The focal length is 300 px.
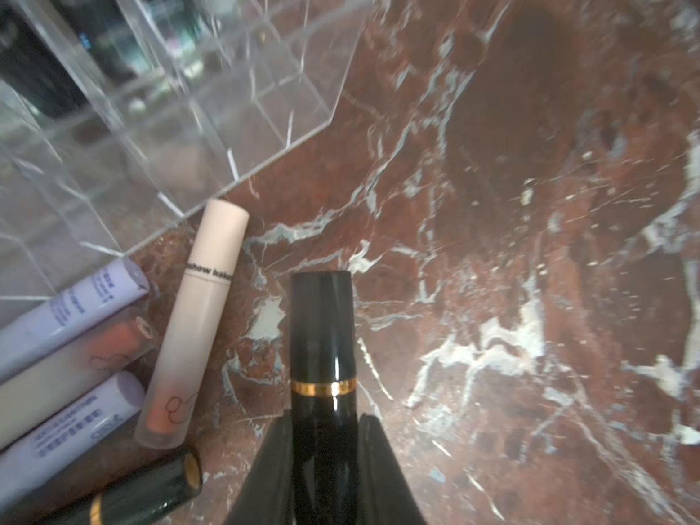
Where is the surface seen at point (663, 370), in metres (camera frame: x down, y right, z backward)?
(0.059, 0.181, -0.192)

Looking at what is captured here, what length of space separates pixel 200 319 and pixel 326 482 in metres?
0.072

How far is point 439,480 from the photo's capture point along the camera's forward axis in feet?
0.492

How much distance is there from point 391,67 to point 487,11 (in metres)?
0.076

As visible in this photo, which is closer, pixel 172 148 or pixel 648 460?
pixel 172 148

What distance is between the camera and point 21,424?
0.319 feet

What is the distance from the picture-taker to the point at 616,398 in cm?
18.1

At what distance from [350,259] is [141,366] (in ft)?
0.335

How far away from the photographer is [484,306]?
0.167m

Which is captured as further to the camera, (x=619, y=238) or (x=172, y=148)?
(x=619, y=238)

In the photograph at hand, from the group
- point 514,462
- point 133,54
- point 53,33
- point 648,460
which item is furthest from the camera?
point 648,460

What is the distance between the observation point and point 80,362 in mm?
103

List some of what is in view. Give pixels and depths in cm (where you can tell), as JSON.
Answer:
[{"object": "organizer", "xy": [128, 147], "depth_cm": 12.8}, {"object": "gold band", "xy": [324, 389]}]

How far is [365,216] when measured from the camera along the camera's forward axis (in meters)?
0.155

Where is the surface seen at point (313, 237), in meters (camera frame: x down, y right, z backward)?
(-0.011, -0.019, -0.147)

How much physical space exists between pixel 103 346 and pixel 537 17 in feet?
0.942

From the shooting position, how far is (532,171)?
0.607 feet

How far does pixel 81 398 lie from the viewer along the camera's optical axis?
0.105 metres
